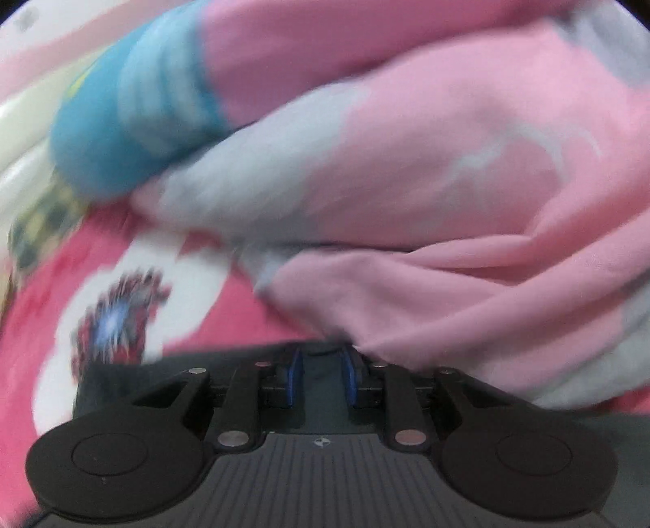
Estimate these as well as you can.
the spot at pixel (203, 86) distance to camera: 0.133 m
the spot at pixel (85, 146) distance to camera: 0.198 m
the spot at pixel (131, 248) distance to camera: 0.300 m
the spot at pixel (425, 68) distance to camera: 0.094 m
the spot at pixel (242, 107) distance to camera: 0.141 m
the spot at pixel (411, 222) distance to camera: 0.103 m
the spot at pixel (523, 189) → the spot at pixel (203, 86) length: 0.159 m
